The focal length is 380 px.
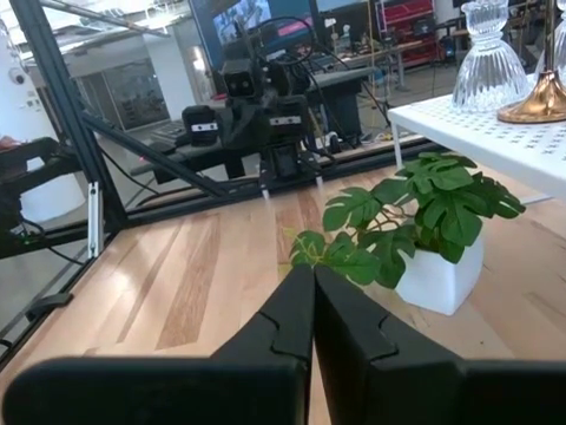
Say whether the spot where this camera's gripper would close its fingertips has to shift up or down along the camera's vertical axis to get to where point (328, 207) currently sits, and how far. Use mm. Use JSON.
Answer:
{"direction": "up", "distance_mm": 24}

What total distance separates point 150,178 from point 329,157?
16.54 inches

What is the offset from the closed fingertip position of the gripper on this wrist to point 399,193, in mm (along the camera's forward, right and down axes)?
(224, 91, -36)

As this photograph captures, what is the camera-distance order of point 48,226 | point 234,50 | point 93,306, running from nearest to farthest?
point 93,306, point 234,50, point 48,226

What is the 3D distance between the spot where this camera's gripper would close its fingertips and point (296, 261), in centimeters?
29.0

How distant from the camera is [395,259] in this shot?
0.993 ft

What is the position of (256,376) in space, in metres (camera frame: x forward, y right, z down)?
(0.034, -0.002, 0.015)

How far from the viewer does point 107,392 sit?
3.5 centimetres

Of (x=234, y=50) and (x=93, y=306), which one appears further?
(x=234, y=50)

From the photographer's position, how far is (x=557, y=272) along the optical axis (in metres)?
0.358

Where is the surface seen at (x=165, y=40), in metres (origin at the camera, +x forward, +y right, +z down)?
(2.976, -0.916, -1.337)

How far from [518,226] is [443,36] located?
3.845 meters

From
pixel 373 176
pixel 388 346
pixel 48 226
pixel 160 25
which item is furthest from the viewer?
pixel 160 25

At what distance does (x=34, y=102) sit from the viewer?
2.610 metres

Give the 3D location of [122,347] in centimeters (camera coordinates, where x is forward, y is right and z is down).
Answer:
(40.6, -17.2, 14.4)

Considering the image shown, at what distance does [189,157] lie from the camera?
103.4 centimetres

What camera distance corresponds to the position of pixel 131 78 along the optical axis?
9.760 feet

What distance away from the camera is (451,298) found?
32.4cm

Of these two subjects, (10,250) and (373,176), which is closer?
(373,176)

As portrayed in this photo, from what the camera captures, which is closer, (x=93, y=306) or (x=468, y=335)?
(x=468, y=335)

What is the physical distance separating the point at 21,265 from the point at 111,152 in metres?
0.274

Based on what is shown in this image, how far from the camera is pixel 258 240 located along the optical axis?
0.579 meters

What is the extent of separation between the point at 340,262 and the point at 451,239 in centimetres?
8.4

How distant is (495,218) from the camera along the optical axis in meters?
0.475

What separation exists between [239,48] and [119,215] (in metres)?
0.410

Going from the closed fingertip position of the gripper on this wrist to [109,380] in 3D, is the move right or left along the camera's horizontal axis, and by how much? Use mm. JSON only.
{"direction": "left", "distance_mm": 25}

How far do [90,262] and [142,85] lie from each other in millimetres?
2710
